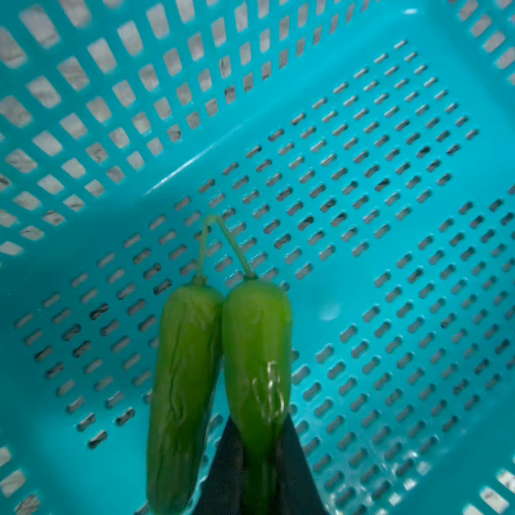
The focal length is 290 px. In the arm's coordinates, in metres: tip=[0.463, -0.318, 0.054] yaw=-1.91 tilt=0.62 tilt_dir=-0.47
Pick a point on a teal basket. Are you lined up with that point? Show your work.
Teal basket: pixel (415, 151)
Where the gripper would land if it went straight down: (250, 423)
Offset right in the image: about 0.093 m
Offset up in the image: about 0.112 m
Image right, in the arm's axes = (cos(yaw), sin(yaw)) = (cos(-1.91), sin(-1.91)) = (-0.333, -0.943)
Image up, in the arm's axes = (-sin(yaw), cos(yaw)) = (0.943, -0.333)
Move = offset right * image right + offset up * image up = 0.093 * (-0.333, -0.943) + 0.112 * (0.943, -0.333) = (0.075, -0.125) m
Target = tip + move = (0.463, -0.318) + (0.075, -0.125) = (0.538, -0.443) m
Length of the move = sqrt(0.075^2 + (-0.125)^2) = 0.146 m
Lined up (within 0.02 m)? 0.146 >= 0.02, so no
